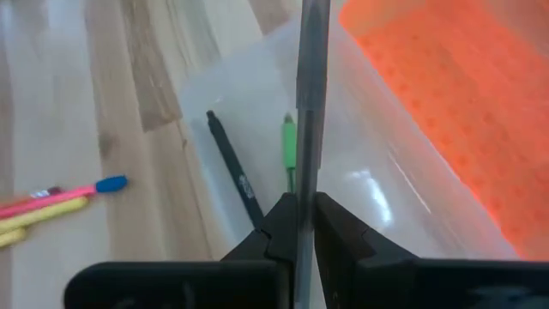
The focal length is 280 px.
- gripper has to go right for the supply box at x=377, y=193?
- Yes
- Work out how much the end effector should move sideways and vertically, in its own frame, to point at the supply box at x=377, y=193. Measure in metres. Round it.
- Right: 0.06 m, then down: 0.04 m
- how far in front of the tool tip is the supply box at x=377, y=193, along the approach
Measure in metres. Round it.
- Around 0.08 m
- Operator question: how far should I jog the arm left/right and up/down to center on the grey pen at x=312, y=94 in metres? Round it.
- Right: 0.00 m, then up: 0.04 m
